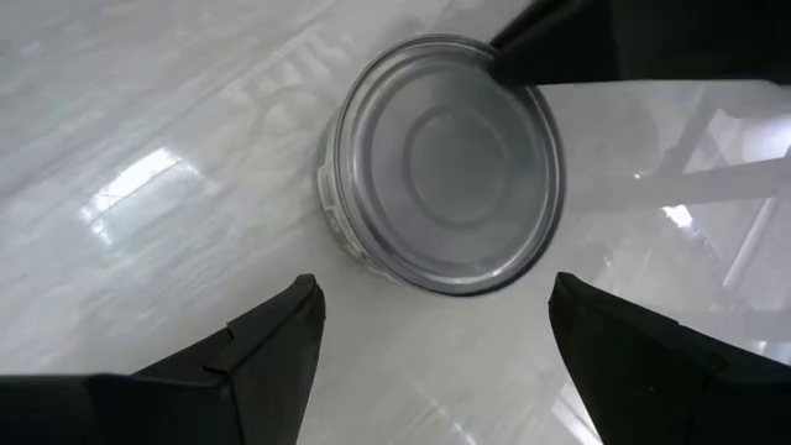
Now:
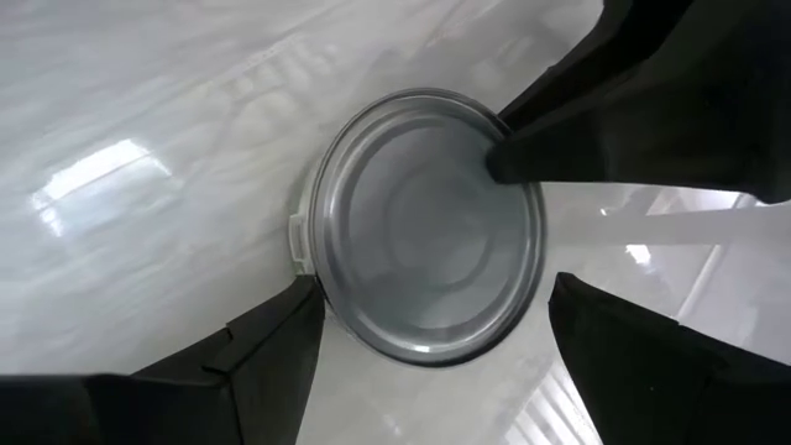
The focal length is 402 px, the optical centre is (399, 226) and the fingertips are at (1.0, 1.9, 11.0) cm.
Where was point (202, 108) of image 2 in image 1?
[227, 110]
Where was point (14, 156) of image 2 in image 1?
[63, 173]
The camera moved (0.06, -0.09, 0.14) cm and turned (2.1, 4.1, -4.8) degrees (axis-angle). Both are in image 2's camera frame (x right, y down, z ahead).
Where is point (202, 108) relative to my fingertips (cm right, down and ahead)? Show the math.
Same point in image 1: (227, 110)
Lens distortion: small
With the camera's turn undone = (227, 110) rotated by (-2.1, -4.1, 4.8) degrees = (204, 107)
Parallax in x = 204 - 202 = 2 px, too small to triangulate
Depth ≈ 12.1 cm
Right of the camera = (x - centre x) * depth / focal length = (202 - 399) * 12.1 / 402 = -5.9 cm
Down from the camera = (y - centre y) * depth / focal length = (108 - 226) * 12.1 / 402 = -3.6 cm
Offset = (right, down, depth) - fingertips = (-5.9, -3.6, 12.1) - (1.0, 1.9, 11.0) = (-6.9, -5.5, 1.1) cm
Between the fingers? no
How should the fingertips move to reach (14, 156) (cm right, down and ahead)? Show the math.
Same point in image 1: (63, 173)
Lens distortion: small
With the camera's turn undone = (63, 173) rotated by (-2.1, -4.1, 4.8) degrees = (19, 154)
Parallax in x = 19 - 14 = 5 px, too small to triangulate
Depth ≈ 10.1 cm
Right of the camera = (x - centre x) * depth / focal length = (14 - 399) * 10.1 / 402 = -9.7 cm
Down from the camera = (y - centre y) * depth / focal length = (156 - 226) * 10.1 / 402 = -1.8 cm
Offset = (right, down, depth) - fingertips = (-9.7, -1.8, 10.1) - (1.0, 1.9, 11.0) = (-10.7, -3.7, -0.9) cm
Between the fingers? no
